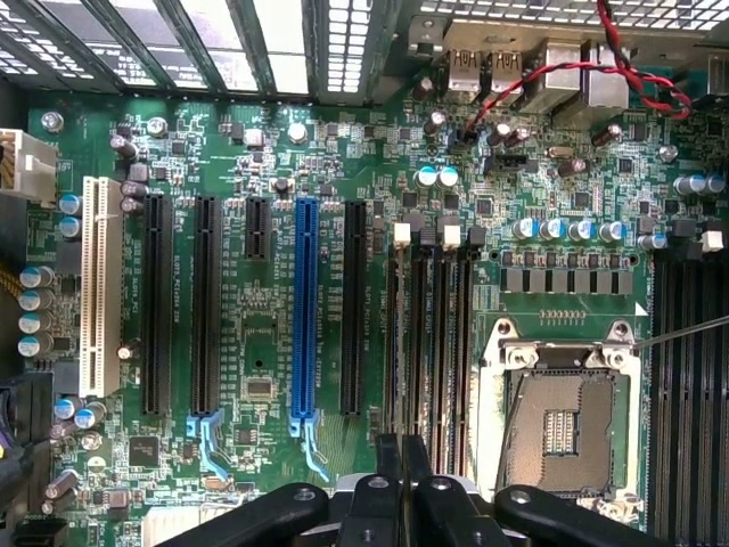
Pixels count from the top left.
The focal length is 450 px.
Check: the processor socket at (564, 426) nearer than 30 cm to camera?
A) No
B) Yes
B) Yes
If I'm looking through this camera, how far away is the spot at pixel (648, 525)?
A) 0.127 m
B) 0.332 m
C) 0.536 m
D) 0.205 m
D) 0.205 m
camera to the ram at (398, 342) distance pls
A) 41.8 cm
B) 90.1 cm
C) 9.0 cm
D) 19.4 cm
D) 19.4 cm
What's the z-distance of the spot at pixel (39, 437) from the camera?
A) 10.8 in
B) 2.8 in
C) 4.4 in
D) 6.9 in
D) 6.9 in
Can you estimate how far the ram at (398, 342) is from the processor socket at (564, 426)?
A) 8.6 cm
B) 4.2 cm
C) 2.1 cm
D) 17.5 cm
A) 8.6 cm
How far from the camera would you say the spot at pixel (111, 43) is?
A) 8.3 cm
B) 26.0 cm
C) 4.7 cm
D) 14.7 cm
D) 14.7 cm
